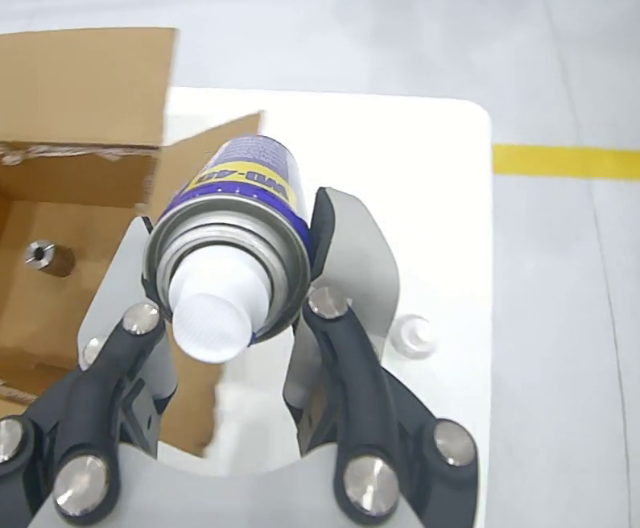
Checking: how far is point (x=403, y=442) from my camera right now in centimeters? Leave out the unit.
8.0
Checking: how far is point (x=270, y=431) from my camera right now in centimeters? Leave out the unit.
42.8
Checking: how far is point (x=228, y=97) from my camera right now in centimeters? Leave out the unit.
51.8
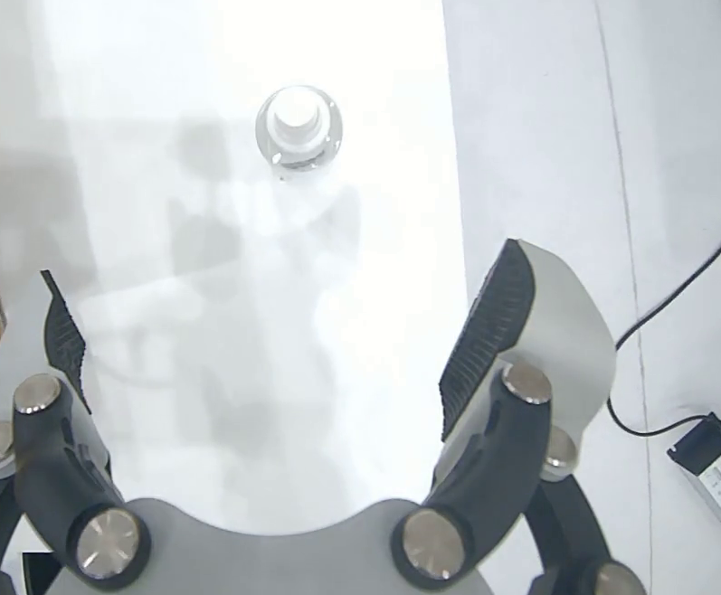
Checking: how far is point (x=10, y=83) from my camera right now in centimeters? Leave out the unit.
23.8
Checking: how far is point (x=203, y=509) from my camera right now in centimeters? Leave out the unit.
32.5
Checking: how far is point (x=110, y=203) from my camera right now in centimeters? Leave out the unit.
26.5
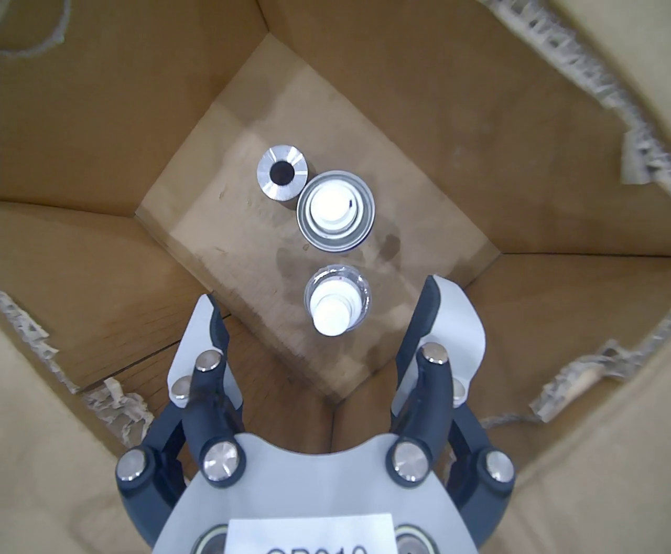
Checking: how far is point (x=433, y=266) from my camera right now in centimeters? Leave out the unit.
23.1
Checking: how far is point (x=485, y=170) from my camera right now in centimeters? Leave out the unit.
15.3
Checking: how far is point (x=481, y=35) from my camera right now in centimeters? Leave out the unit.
8.7
